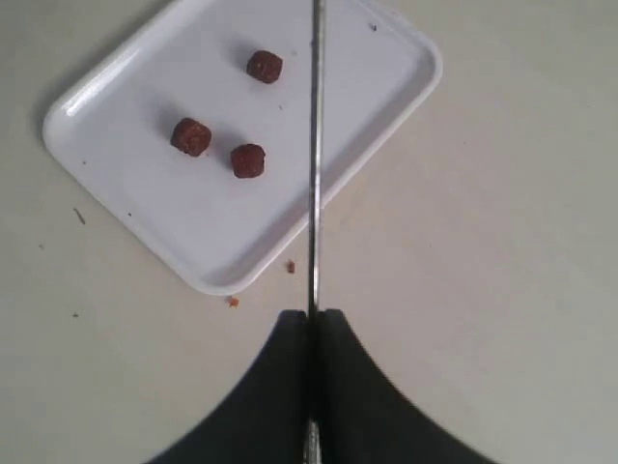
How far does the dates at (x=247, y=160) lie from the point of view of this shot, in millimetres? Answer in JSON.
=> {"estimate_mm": 335}
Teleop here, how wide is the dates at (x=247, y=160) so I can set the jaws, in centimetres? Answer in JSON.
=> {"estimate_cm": 2.3}
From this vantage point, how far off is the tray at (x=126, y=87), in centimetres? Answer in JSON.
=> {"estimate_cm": 36.3}
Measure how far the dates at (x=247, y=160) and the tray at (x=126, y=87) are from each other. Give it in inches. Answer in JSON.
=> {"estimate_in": 4.5}
